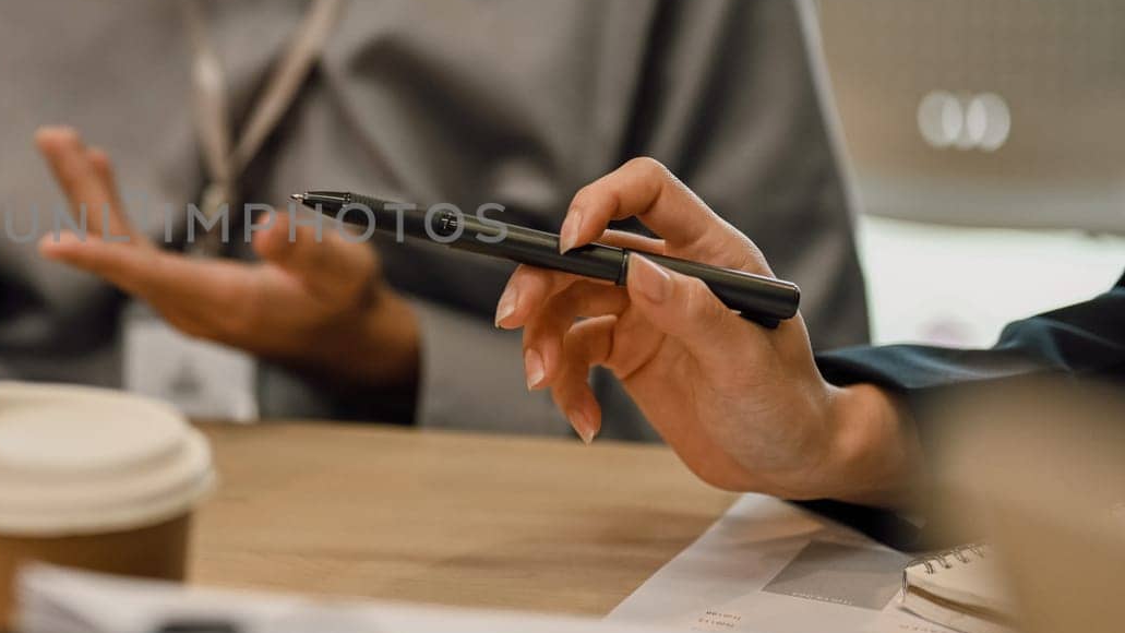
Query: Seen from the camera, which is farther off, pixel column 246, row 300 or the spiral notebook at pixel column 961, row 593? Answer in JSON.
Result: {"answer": "pixel column 246, row 300"}
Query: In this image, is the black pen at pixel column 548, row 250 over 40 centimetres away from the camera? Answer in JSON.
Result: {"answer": true}
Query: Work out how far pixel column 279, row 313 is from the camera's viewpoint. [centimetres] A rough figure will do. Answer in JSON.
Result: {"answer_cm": 106}
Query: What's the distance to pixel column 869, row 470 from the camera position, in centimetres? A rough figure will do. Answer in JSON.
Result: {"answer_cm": 82}
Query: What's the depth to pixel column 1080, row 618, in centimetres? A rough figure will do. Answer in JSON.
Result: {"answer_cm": 51}
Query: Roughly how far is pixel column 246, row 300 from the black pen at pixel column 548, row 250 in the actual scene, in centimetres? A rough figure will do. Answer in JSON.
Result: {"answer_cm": 30}
